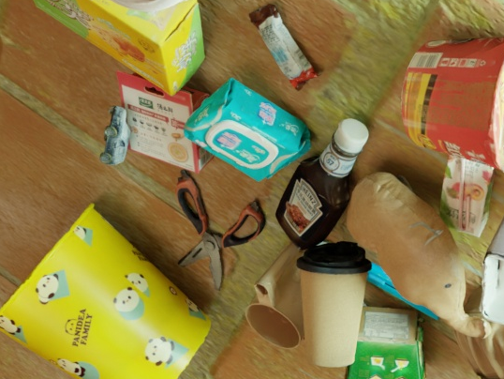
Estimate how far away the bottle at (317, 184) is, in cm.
103.9
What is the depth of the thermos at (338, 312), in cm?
105.6
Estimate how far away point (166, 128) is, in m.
1.080
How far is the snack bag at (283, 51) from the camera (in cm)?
96.9
